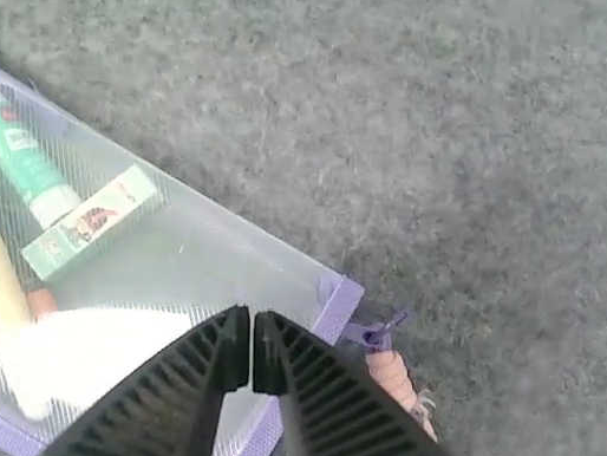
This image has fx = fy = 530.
proximity winner the small green box near x=91, y=220 vs the point at x=152, y=402	point at x=152, y=402
camera depth of the pale orange charm near x=405, y=383 (cm)	23
the point at x=393, y=171 depth value (cm)	26
the pouch near x=216, y=260 camera distance (cm)	24
